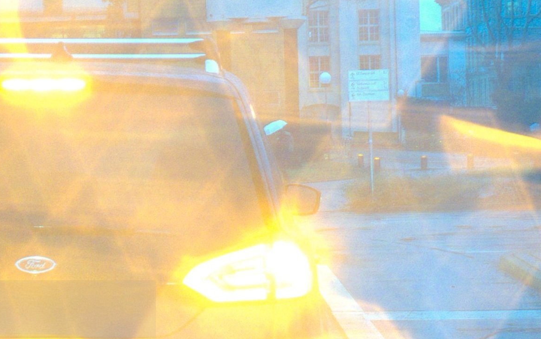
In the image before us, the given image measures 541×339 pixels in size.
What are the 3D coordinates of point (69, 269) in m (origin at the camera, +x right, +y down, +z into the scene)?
(-0.59, 0.29, 4.73)

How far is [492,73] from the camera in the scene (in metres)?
12.7

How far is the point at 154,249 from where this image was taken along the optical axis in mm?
4775

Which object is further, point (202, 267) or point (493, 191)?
point (493, 191)

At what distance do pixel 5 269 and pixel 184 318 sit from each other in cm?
55

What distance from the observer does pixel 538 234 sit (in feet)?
41.2

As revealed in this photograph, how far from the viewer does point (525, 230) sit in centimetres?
1268

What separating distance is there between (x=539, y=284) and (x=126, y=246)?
8.22 m

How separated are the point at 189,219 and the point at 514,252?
26.9ft

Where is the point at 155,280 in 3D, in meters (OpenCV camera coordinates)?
(-0.35, 0.33, 4.78)

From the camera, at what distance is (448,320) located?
498 inches

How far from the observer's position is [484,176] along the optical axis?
1263cm

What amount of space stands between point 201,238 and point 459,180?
8124 millimetres

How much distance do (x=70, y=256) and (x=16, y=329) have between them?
0.26m

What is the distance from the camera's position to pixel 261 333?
481 centimetres

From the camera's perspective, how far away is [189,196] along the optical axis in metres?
4.81

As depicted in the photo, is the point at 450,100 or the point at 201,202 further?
the point at 450,100

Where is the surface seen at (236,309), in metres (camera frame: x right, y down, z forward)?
(-0.10, 0.42, 4.81)

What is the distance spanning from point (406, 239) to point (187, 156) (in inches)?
320

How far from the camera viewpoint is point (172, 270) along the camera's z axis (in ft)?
15.4

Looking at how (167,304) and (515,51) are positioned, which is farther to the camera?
(515,51)
